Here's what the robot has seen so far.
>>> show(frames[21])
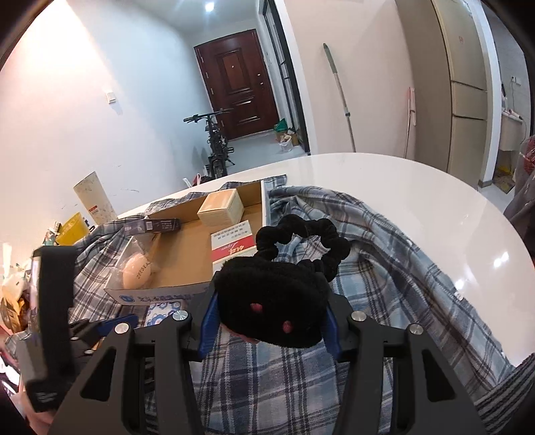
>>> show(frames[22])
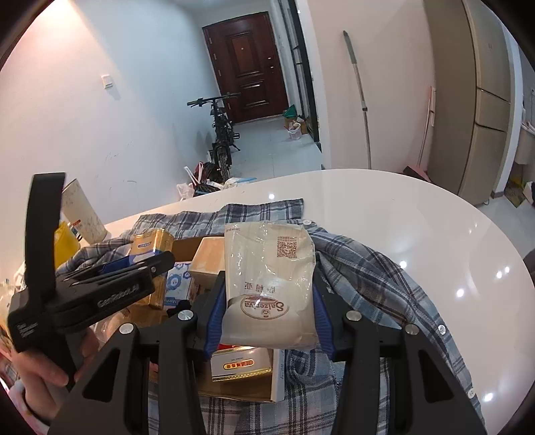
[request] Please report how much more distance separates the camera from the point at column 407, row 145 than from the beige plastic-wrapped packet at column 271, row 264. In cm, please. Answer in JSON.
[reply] {"value_cm": 111.4}
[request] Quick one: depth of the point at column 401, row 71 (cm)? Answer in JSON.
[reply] {"value_cm": 87.5}
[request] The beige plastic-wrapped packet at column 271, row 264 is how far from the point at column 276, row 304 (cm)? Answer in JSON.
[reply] {"value_cm": 2.3}
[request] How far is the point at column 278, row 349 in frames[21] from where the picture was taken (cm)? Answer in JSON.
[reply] {"value_cm": 15.4}
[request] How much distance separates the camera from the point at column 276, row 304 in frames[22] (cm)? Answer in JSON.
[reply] {"value_cm": 9.9}
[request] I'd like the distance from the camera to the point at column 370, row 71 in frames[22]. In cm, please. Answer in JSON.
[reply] {"value_cm": 91.1}
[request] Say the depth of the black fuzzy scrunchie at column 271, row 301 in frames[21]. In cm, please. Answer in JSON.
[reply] {"value_cm": 8.7}
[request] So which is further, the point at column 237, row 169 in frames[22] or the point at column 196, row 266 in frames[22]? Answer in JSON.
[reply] {"value": "point at column 237, row 169 in frames[22]"}
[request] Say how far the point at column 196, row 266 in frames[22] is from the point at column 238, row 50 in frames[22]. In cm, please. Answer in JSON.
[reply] {"value_cm": 398.3}
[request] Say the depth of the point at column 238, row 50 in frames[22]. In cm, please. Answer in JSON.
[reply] {"value_cm": 267.1}
